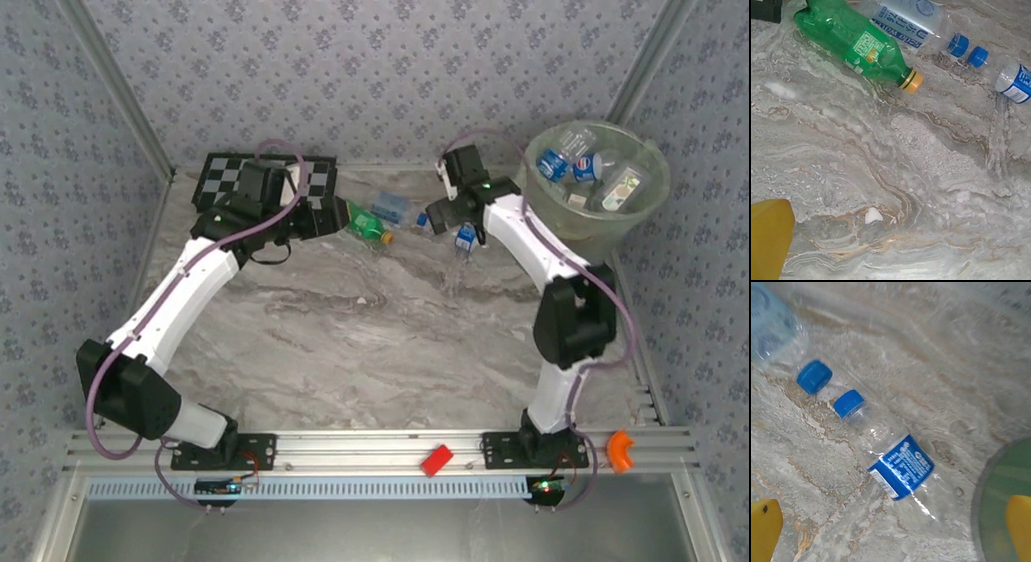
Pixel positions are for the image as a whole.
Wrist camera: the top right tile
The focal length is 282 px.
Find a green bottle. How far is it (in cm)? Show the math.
Location: (857, 44)
Endpoints: (806, 1), (914, 91)
Size in the image = √((914 - 806)² + (91 - 1)²) = 141 px
Physical size ≈ 15.8 cm
Distance = focal length × physical size / size in the image = 282 × 15.8 / 141 = 31.6 cm
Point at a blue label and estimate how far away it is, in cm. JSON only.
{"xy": [1021, 83], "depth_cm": 43.7}
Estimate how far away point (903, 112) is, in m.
0.383
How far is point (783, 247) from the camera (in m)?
0.089
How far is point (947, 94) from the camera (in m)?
0.427
